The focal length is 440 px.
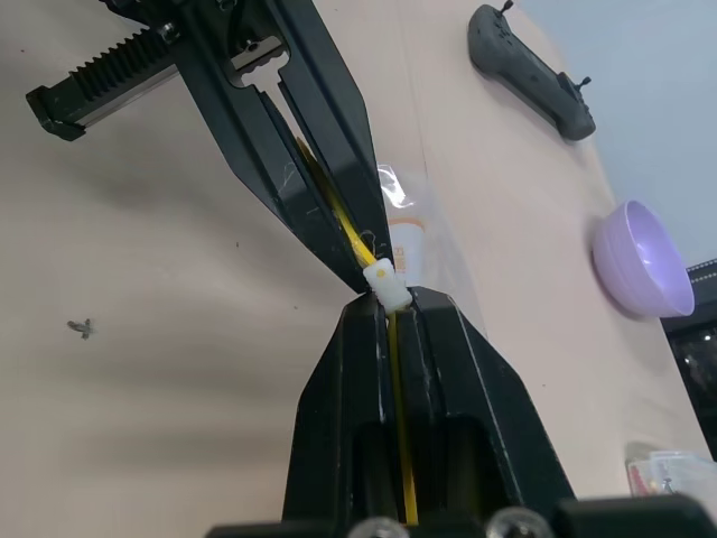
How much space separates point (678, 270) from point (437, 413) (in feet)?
1.846

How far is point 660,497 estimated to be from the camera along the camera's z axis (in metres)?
0.051

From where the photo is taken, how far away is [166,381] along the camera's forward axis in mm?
172

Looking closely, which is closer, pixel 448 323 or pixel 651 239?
pixel 448 323

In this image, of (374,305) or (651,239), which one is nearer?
(374,305)

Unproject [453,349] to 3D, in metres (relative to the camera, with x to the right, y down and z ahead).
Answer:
(0.016, 0.013, 0.070)

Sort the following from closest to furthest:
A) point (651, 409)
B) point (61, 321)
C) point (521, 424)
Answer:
1. point (521, 424)
2. point (61, 321)
3. point (651, 409)

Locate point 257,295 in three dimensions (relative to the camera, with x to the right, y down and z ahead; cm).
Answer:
(-4.7, 1.4, 21.1)

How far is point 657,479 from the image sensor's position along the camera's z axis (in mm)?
388

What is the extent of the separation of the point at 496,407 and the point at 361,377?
0.020 m

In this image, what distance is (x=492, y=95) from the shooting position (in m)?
0.517

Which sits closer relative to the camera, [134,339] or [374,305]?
[374,305]

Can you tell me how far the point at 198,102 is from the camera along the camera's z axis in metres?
0.113

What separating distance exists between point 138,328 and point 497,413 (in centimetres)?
15.4

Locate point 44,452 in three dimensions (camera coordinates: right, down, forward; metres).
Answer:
(-0.103, 0.062, 0.143)

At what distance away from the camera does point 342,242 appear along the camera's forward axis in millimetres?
108

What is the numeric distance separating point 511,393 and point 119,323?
6.14 inches

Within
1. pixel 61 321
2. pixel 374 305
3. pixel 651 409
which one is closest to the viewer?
pixel 374 305

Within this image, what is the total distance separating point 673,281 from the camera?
495 millimetres

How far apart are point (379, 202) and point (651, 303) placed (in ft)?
1.499

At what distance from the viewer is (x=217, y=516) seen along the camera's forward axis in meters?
0.165

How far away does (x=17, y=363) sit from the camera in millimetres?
146

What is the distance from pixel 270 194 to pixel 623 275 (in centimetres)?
47.1
